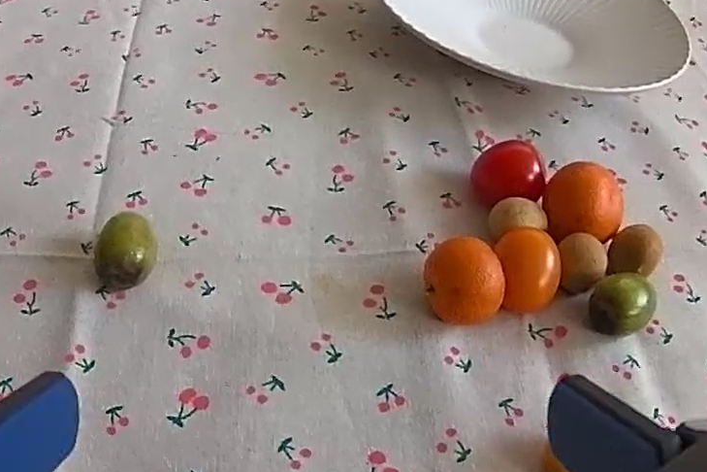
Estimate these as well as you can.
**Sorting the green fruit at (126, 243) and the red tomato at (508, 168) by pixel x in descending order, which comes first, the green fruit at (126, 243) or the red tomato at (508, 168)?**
the red tomato

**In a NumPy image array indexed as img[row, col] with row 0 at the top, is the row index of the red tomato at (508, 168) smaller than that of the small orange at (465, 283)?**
yes

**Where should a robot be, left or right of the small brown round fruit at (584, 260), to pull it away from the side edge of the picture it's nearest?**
left

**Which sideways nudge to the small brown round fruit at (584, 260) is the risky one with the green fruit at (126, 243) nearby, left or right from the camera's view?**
left

